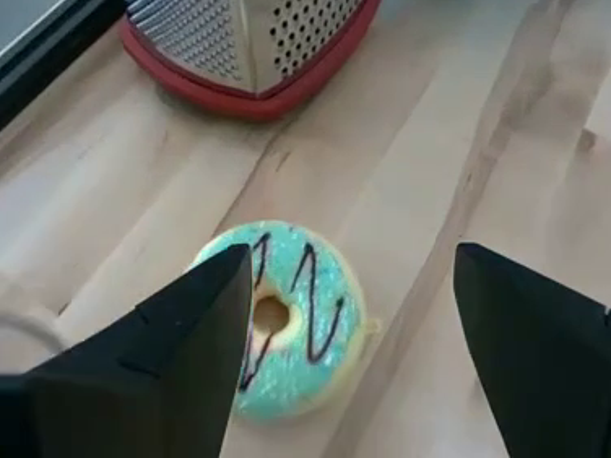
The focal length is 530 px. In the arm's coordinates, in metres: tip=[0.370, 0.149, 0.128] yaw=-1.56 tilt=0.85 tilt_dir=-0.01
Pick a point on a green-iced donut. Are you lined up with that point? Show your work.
Green-iced donut: pixel (285, 315)
Where the gripper would land, going straight down: (329, 354)
Offset right in the picture ≈ -0.018 m
Offset up in the picture ≈ 0.016 m
Picture right, in the arm's axes = (cos(yaw), sin(yaw)) = (cos(-1.56), sin(-1.56)) = (0.011, -1.000)
Picture up, in the arm's axes = (-sin(yaw), cos(yaw)) = (1.000, 0.011)
Move = offset right × picture right + offset up × picture up = -0.018 × (0.011, -1.000) + 0.016 × (1.000, 0.011) = (0.016, 0.018) m
New position = tip + move = (0.370, 0.149) + (0.016, 0.018) = (0.386, 0.167) m
Length of the move = √(0.016² + 0.018²) = 0.024 m
Lined up (within 0.02 m)? 0.024 ≥ 0.02, so no
